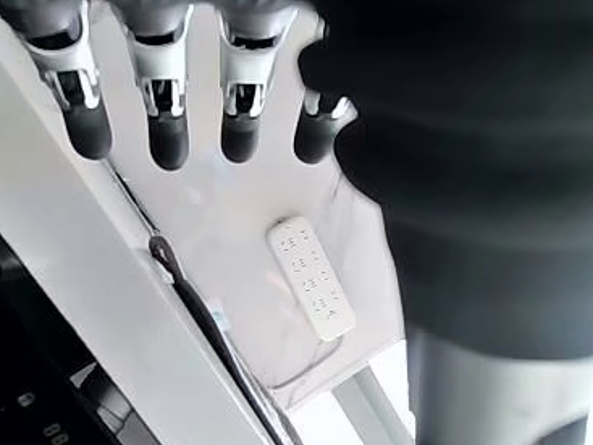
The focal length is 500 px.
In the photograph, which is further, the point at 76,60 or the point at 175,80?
the point at 175,80

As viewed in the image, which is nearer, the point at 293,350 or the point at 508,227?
the point at 508,227

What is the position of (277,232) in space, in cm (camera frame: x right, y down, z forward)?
(-3.1, 1.5, 78.0)

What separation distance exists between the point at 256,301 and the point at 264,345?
76 millimetres

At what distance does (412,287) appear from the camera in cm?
7.3

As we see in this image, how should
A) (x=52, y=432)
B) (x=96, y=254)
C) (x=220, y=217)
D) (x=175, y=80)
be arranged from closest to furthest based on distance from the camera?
(x=175, y=80) < (x=96, y=254) < (x=52, y=432) < (x=220, y=217)

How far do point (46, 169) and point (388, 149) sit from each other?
174 mm

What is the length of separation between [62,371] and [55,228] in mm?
84

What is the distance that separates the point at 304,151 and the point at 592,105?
0.13 m

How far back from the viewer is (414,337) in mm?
80

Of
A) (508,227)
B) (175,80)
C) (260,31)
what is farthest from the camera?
(175,80)

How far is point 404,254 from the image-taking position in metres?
0.07

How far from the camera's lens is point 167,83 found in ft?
0.51

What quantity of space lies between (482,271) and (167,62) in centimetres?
11.5

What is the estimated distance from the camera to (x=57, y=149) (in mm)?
197

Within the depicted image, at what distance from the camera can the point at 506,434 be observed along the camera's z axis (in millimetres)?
86

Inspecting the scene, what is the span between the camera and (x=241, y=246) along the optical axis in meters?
0.77

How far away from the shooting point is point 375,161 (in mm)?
67

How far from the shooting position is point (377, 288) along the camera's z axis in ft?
2.70

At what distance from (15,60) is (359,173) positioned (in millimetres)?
185

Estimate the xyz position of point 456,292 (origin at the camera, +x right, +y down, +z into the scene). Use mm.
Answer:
(21, 9, 69)

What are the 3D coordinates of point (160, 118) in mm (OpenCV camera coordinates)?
(-44, -33, 160)

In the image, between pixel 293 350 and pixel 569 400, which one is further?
pixel 293 350
